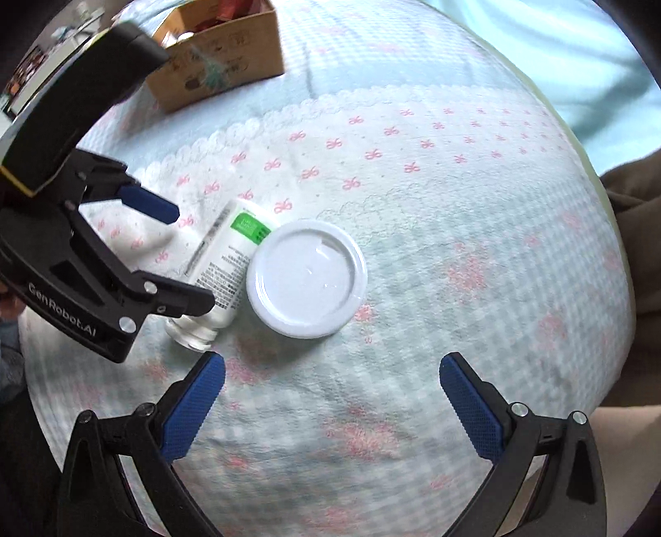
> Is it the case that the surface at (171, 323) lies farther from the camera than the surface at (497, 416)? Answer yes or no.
Yes.
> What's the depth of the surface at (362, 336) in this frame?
Approx. 180 millimetres.
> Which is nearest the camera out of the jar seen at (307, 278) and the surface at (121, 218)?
The jar seen at (307, 278).
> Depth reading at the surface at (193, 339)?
Approx. 147 millimetres.
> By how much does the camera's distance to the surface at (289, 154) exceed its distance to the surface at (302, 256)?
Approx. 69 millimetres.
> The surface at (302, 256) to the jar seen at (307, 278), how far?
Approx. 13 millimetres.
